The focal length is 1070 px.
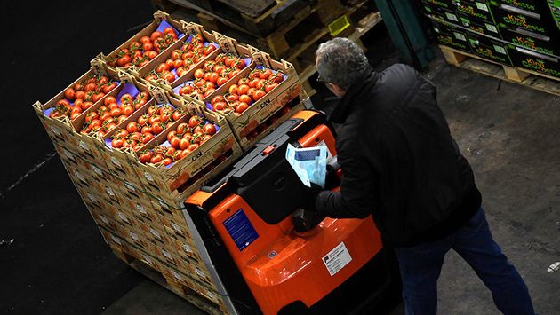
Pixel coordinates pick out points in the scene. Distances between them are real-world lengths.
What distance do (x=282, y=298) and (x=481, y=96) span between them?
3.24 meters

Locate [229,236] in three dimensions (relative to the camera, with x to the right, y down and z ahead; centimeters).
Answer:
(-32, 51, 688)

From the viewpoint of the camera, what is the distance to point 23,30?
46.6ft

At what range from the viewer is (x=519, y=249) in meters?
7.47

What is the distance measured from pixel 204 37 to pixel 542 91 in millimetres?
2832

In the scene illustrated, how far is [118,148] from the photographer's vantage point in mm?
7652

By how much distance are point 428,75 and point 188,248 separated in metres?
3.33

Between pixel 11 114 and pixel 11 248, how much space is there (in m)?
2.73

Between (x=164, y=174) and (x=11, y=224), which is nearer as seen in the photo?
(x=164, y=174)

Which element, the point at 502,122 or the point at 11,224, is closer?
the point at 502,122

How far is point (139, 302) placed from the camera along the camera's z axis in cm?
876

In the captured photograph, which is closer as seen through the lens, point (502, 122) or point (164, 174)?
point (164, 174)

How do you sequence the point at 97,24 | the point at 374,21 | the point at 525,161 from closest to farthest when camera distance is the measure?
the point at 525,161, the point at 374,21, the point at 97,24

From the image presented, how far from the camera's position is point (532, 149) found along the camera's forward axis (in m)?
8.28

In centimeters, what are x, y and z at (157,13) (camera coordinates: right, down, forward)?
(-103, -121, 903)

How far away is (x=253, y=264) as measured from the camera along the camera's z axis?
6977 mm

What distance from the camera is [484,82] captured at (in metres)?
9.41

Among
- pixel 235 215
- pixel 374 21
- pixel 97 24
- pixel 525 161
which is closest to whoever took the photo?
pixel 235 215

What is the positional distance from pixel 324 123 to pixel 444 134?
4.60 ft

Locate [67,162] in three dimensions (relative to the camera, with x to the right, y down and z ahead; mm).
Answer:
(-1747, 44, 8797)

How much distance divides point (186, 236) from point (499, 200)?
7.71ft

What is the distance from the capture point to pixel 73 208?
405 inches

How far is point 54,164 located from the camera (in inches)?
438
